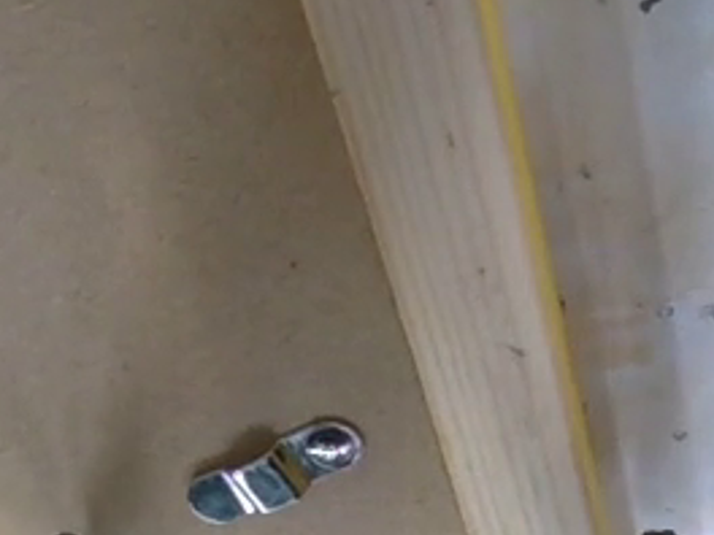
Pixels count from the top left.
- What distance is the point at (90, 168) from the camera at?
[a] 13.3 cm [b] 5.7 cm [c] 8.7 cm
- a
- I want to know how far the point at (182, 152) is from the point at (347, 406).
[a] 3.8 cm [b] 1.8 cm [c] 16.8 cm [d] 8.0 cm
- a
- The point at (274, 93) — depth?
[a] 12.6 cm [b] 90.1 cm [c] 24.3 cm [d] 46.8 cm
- a
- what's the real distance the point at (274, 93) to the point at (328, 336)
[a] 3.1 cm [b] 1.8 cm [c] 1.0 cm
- a
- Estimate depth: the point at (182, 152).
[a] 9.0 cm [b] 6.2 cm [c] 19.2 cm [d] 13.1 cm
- d
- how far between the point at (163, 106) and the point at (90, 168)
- 1.2 cm
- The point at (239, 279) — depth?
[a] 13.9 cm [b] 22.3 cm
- a
